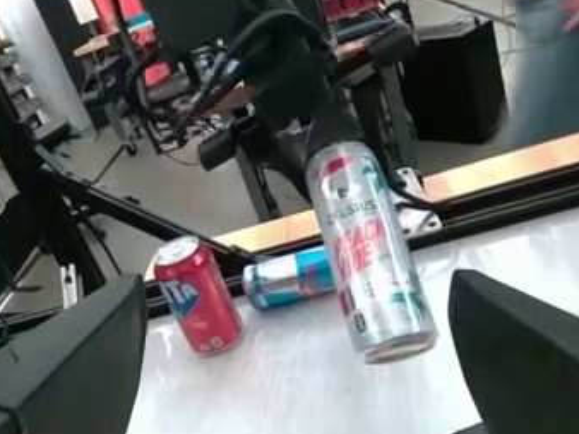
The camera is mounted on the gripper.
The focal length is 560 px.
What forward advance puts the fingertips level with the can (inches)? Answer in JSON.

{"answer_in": 9.9}

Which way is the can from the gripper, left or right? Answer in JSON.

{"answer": "right"}

